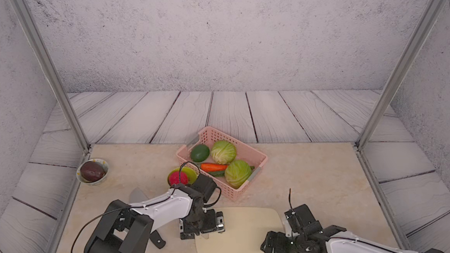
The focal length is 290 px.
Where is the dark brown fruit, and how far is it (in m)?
(91, 170), 1.065 m
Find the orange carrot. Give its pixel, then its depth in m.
(206, 167), 1.120 m
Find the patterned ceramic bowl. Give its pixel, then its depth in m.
(104, 163), 1.118 m
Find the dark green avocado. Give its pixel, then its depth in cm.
(199, 152), 115.0 cm
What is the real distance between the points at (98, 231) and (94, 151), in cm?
78.2
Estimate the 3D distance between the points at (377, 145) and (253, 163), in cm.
51.6
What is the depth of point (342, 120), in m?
1.18
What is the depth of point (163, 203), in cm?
62.3
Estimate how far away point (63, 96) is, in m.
1.07
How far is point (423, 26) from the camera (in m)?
0.88
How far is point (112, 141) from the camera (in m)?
1.27
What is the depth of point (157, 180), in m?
1.11
